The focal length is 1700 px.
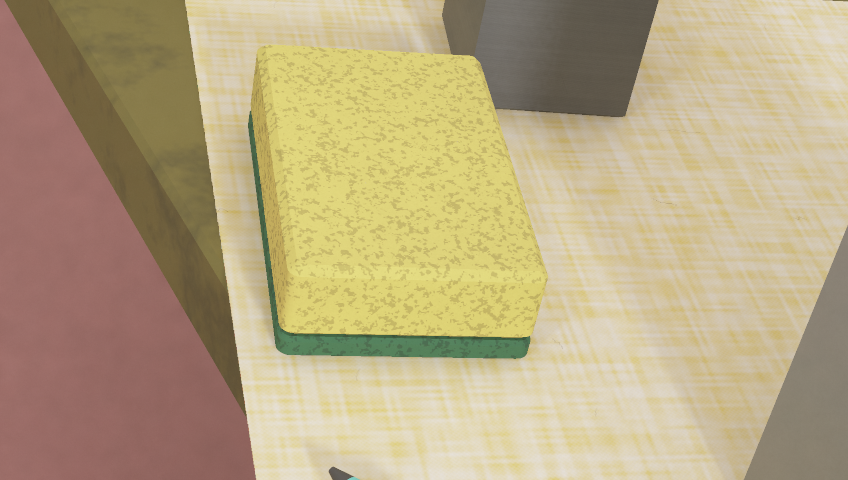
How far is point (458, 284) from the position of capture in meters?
0.390

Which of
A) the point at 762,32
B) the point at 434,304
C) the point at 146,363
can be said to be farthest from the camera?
the point at 146,363

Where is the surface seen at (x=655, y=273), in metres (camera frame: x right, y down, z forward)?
(0.061, 0.009, 0.445)

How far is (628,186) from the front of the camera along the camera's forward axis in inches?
18.64

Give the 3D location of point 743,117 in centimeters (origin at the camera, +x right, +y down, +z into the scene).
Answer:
(9.6, -3.7, 51.2)

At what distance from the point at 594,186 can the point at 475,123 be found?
0.165ft

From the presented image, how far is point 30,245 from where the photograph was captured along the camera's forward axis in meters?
1.757

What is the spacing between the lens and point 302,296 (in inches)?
15.16

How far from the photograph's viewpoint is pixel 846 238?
1.105 feet

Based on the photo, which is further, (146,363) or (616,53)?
(146,363)

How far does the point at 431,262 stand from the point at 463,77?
8.0 cm

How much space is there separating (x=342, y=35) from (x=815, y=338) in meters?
0.207

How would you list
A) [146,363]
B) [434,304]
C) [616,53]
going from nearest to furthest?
[434,304]
[616,53]
[146,363]

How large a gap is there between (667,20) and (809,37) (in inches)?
1.90

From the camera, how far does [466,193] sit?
1.354 ft

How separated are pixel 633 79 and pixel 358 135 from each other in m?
0.103

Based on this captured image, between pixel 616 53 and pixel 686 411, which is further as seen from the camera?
pixel 616 53

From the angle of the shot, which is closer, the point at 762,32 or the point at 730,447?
the point at 730,447

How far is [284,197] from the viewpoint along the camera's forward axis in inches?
15.77

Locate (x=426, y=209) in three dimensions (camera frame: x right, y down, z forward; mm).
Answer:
(1, -7, 405)

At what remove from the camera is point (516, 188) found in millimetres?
418

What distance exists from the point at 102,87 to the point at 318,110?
7.7 centimetres

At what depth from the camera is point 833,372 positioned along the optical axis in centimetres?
35.0
